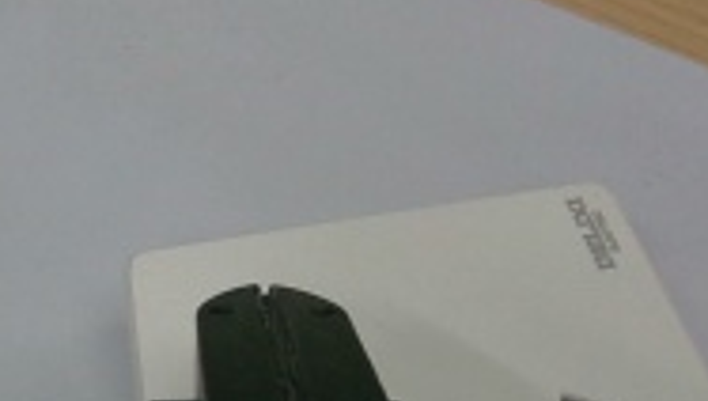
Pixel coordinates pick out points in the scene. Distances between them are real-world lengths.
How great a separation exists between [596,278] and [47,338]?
0.327 ft

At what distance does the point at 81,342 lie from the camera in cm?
15.3

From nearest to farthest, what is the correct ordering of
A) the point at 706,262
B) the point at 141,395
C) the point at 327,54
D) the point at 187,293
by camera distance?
the point at 141,395 < the point at 187,293 < the point at 706,262 < the point at 327,54

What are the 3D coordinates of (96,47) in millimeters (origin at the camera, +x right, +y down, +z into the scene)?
(-65, -39, 207)

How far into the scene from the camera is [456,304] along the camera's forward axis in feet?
0.446

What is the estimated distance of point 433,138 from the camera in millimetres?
193

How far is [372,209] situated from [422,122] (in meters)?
0.028

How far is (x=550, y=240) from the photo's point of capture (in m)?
0.145

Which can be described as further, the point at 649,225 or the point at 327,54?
the point at 327,54

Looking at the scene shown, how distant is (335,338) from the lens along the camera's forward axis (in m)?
0.095

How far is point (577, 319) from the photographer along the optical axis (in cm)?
13.6

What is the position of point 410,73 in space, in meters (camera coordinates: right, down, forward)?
(0.012, -0.029, 0.206)

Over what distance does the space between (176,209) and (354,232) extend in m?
0.050

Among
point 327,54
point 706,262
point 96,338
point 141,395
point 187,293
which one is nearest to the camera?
point 141,395

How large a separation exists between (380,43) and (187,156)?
5.8 cm

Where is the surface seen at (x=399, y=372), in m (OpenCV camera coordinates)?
(0.007, 0.026, 0.127)

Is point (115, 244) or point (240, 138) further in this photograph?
point (240, 138)

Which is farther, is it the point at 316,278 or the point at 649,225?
the point at 649,225

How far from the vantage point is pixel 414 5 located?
22.2cm

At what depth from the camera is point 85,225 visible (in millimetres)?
171

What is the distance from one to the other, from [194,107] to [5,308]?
2.62 inches

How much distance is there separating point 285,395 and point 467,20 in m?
0.154

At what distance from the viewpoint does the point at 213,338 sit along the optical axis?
0.093 meters
